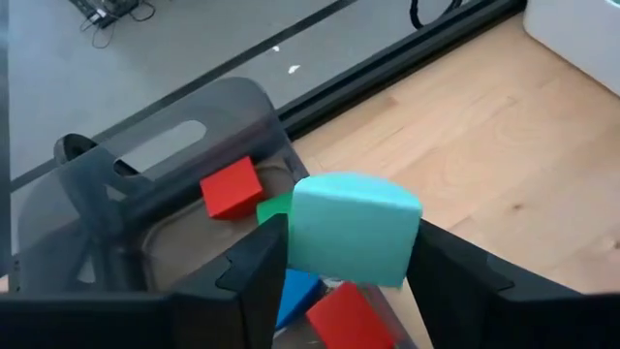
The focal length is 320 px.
<question>Could you figure out which of the red block at pixel (232, 186) and the teal block at pixel (354, 218) is farther away?</question>
<answer>the red block</answer>
<question>Any idea how wide the red block at pixel (232, 186) is (cm)? A rough figure will do. Say it as you would aloud.</question>
<answer>four centimetres</answer>
<question>Straight-line distance, the grey tray at pixel (115, 194) to the red block at pixel (232, 186) (cm)? A rough figure will do. Say it as you would aloud.</question>
<answer>seven centimetres</answer>
